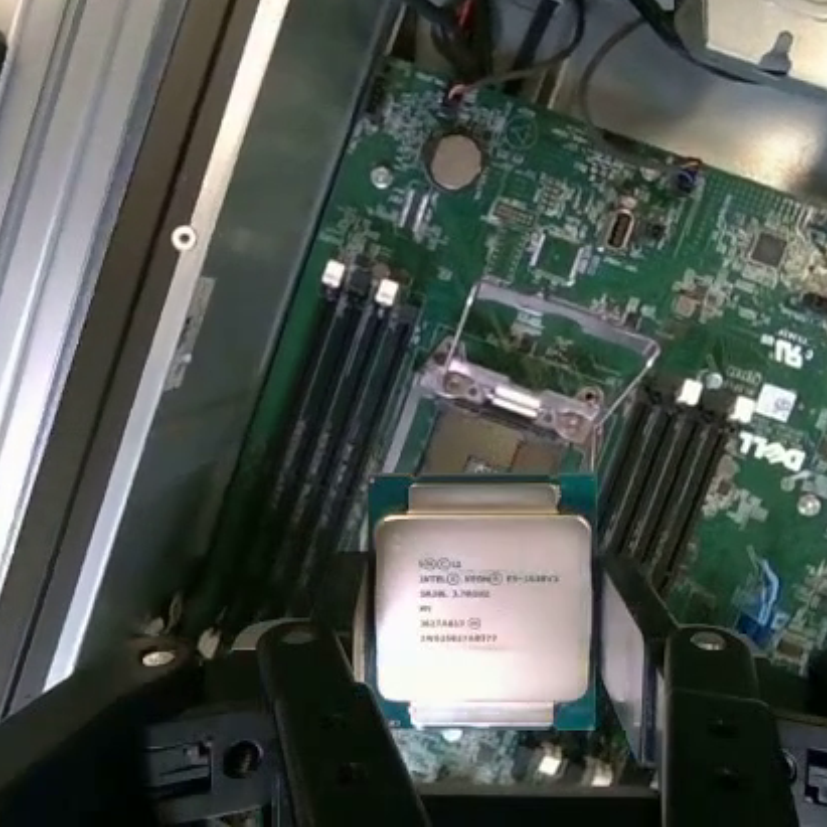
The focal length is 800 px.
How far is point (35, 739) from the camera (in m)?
0.083
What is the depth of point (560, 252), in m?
0.297
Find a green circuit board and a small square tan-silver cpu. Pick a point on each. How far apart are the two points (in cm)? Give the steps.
Green circuit board: at (735, 274), depth ≈ 29.5 cm
Small square tan-silver cpu: at (481, 594), depth ≈ 14.0 cm
Offset in the image plane ≈ 13.0 cm
Depth offset = 29.5 − 14.0 = 15.5 cm
Distance = √(offset in the image plane² + depth offset²) = √(13.0² + 15.5²) = 20.2 cm
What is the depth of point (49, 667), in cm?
15.7
